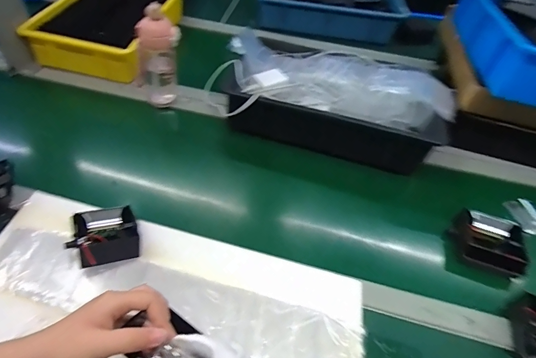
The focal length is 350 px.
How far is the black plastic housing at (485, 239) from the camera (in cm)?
57.5
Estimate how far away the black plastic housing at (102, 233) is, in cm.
51.3
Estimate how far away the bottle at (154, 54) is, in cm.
73.4
